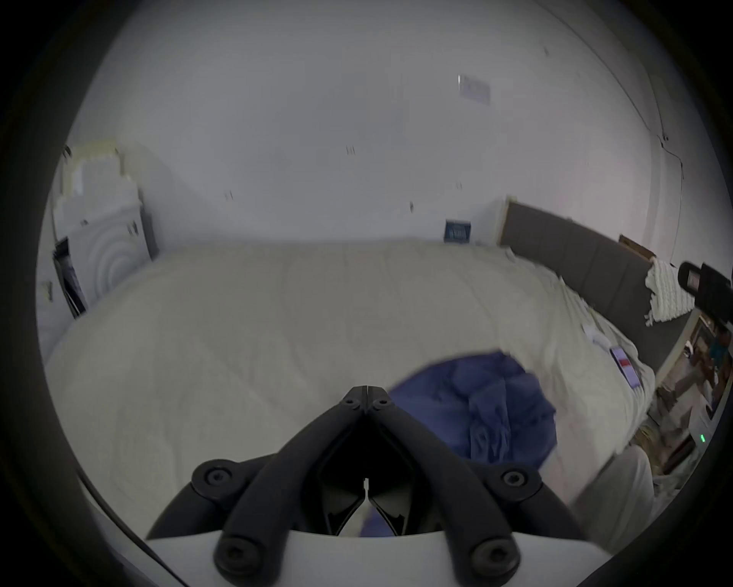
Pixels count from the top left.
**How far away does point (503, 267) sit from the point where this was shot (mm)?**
827

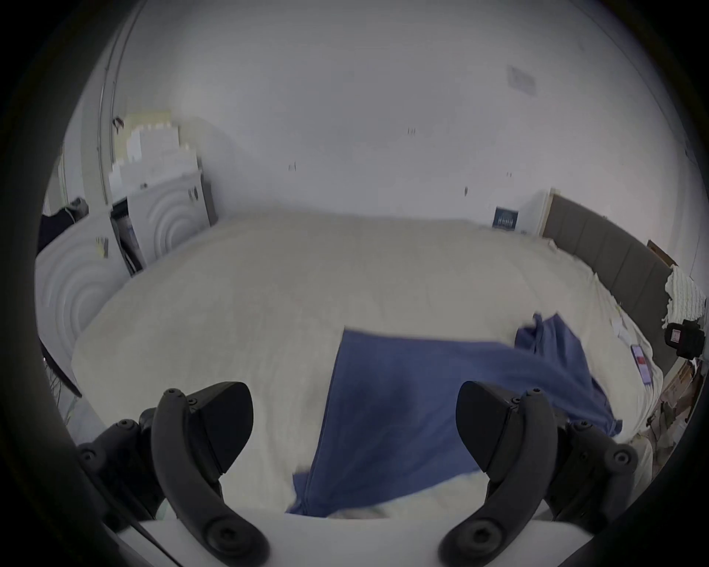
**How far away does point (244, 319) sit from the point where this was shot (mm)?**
415

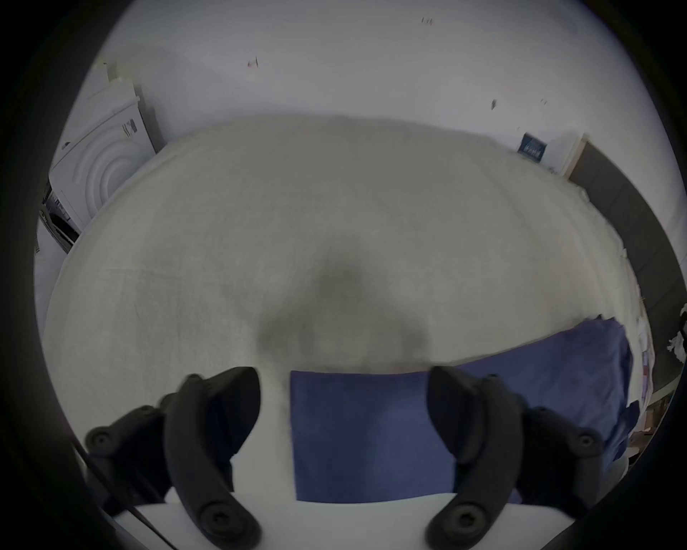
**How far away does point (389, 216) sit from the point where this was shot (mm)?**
249

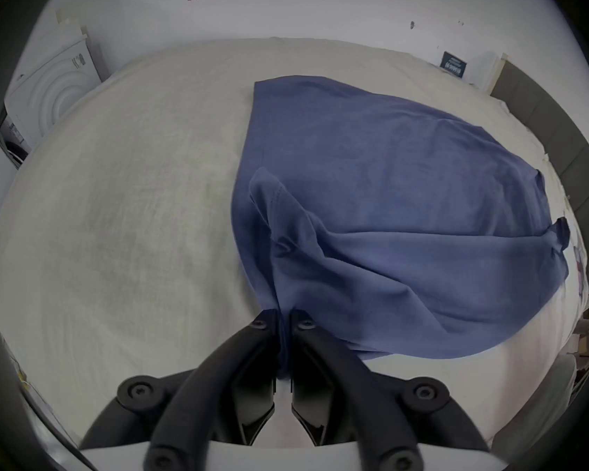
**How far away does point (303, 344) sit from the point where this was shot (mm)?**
77

